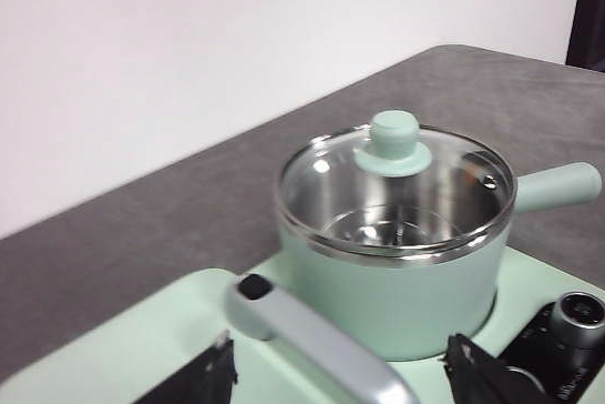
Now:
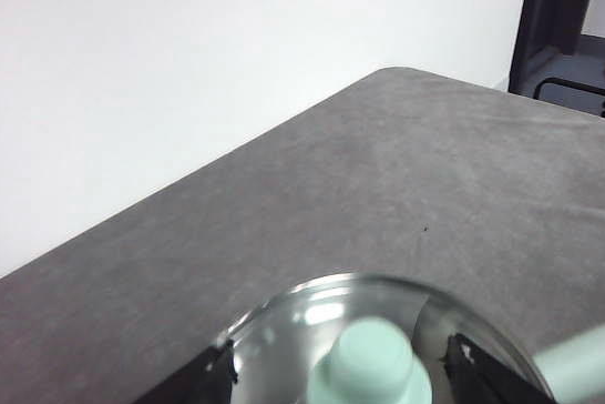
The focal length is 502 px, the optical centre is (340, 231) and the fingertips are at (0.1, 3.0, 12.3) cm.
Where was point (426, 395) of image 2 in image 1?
[428, 158]
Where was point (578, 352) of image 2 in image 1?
[548, 176]
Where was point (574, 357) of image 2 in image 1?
[543, 178]
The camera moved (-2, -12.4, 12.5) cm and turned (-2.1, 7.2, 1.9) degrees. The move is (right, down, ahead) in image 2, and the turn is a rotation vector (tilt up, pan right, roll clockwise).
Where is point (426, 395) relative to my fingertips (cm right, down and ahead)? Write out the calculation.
Match in image 1: (428, 158)
Lens distortion: small
Without the rotation = (428, 158) rotated by (2.1, -7.2, -1.9) degrees = (362, 138)
Disparity in y = 138 - 395 = -257 px
Pixels from centre = 138 - 231 = -93 px
Depth = (focal length * move down - pixels from centre * move ahead) / disparity = (502 * (-12.4) - (-93) * 12.5) / (-257) = (-6224.8 - (-1162.5)) / (-257) = -5062.3 / (-257) = 19.7 cm
Right of the camera = (x - centre x) * depth / focal length = (426 - 340) * 19.7 / 502 = 3.4 cm
Down from the camera = (y - centre y) * depth / focal length = (395 - 231) * 19.7 / 502 = 6.4 cm
From the fingertips = (right, down, depth) - fingertips = (3.4, 6.4, 19.7) - (0.1, 3.0, 12.3) = (3.3, 3.4, 7.4) cm
If I closed now, would that point be between the fingertips? no
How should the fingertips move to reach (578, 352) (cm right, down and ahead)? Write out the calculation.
Match in image 1: (548, 176)
Lens distortion: small
Without the rotation = (548, 176) rotated by (2.1, -7.2, -1.9) degrees = (476, 154)
Disparity in y = 154 - 352 = -198 px
Pixels from centre = 154 - 231 = -77 px
Depth = (focal length * move down - pixels from centre * move ahead) / disparity = (502 * (-12.4) - (-77) * 12.5) / (-198) = (-6224.8 - (-962.5)) / (-198) = -5262.3 / (-198) = 26.6 cm
Right of the camera: about 12.5 cm
Down from the camera: about 6.3 cm
From the fingertips = (right, down, depth) - fingertips = (12.5, 6.3, 26.6) - (0.1, 3.0, 12.3) = (12.4, 3.3, 14.3) cm
If I closed now, would that point be between the fingertips? no
